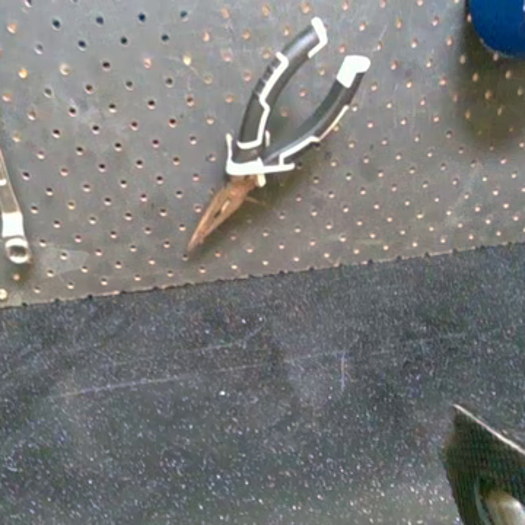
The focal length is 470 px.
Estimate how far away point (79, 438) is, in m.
0.269
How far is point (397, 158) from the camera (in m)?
0.355
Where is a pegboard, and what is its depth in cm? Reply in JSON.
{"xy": [492, 150], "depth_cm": 36.3}
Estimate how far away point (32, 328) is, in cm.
34.7
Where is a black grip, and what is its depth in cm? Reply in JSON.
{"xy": [283, 152], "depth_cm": 29.8}
